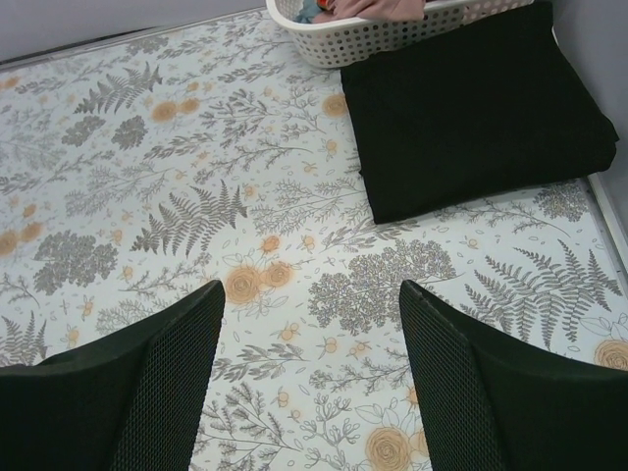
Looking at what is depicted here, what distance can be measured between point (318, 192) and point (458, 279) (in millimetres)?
185

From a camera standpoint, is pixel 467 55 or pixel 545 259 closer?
pixel 545 259

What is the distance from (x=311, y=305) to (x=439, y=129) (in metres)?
0.24

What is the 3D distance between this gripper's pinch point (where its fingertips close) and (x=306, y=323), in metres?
0.26

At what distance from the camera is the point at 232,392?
0.39 meters

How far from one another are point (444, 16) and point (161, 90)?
1.369 feet

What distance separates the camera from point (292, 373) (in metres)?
0.38

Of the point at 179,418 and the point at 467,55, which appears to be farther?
the point at 467,55

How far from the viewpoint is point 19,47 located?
717 millimetres

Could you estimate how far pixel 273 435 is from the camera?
0.36m

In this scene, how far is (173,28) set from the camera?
0.65m

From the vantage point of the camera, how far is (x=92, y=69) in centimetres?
65.3

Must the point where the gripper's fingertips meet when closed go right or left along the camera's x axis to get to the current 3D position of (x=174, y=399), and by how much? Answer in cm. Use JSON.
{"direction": "left", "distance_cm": 3.4}

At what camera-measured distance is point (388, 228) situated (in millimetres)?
423

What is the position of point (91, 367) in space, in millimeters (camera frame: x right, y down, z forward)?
(-39, 22, 67)

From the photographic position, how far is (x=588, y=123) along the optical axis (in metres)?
0.37

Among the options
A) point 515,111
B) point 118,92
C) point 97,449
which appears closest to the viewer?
point 97,449

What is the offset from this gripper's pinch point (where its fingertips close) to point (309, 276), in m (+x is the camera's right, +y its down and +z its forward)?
(-0.004, 0.020, 0.270)

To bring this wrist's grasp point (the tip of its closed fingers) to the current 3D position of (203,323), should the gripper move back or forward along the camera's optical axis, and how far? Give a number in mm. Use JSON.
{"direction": "back", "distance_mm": 27}

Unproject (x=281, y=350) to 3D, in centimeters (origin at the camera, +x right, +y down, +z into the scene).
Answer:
(-3.4, 11.3, 39.3)

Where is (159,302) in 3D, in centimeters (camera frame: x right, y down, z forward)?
(-17.9, 7.2, 44.4)

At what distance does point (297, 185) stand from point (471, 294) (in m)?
0.23

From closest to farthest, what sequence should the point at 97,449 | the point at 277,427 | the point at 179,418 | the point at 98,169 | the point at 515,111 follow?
the point at 97,449
the point at 179,418
the point at 277,427
the point at 515,111
the point at 98,169

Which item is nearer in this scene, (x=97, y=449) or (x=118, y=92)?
(x=97, y=449)

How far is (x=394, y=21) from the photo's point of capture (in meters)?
0.42

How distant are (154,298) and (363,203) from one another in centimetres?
26.6

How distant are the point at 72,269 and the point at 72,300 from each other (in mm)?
44
